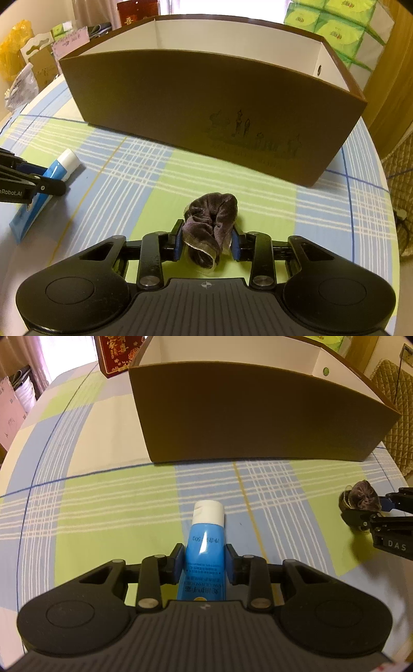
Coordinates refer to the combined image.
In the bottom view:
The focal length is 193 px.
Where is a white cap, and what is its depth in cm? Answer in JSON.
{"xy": [209, 513], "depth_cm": 15.6}
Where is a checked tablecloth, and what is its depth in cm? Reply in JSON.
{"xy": [103, 501], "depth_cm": 19.1}
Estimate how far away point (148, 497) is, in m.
0.20
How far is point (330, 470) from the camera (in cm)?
22.8
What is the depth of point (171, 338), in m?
0.25
